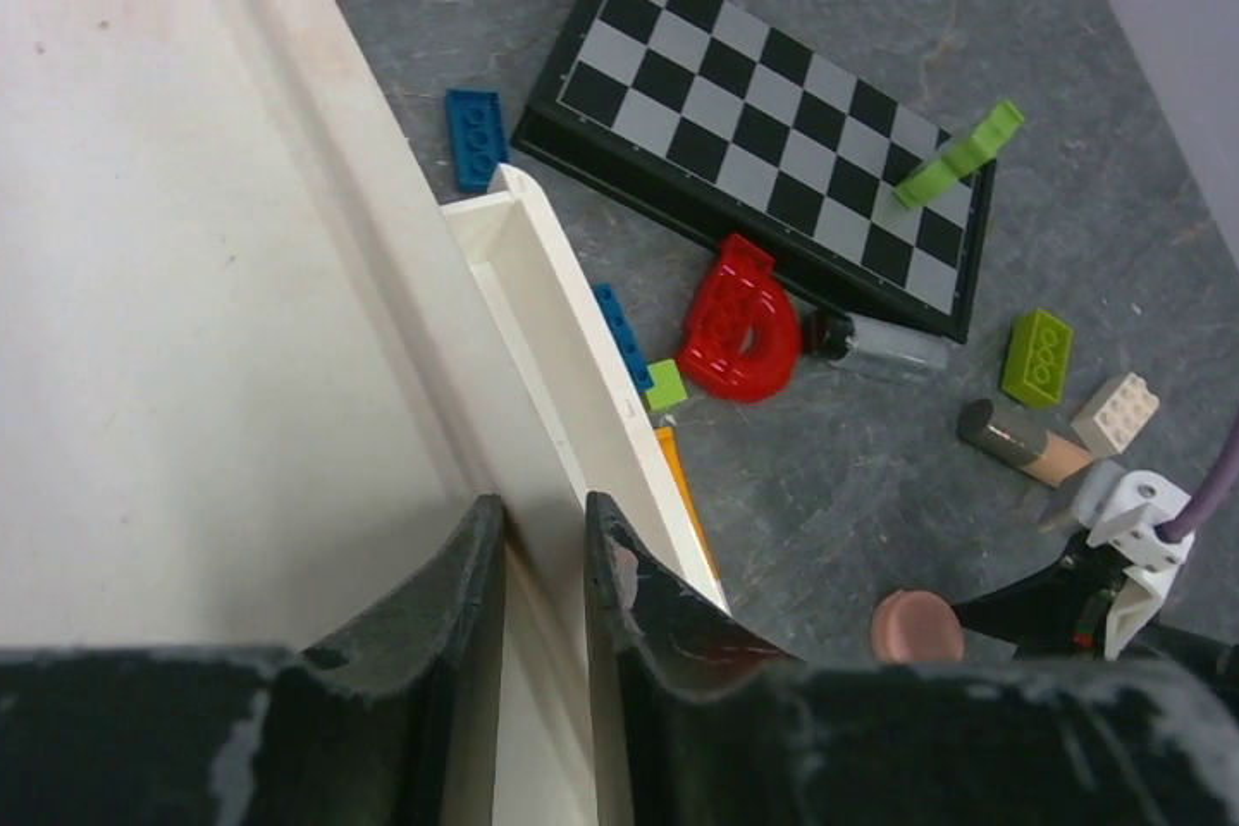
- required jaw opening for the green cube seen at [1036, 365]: 4.2 centimetres
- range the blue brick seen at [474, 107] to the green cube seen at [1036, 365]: 41.8 centimetres
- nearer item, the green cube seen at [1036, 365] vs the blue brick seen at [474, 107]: the blue brick
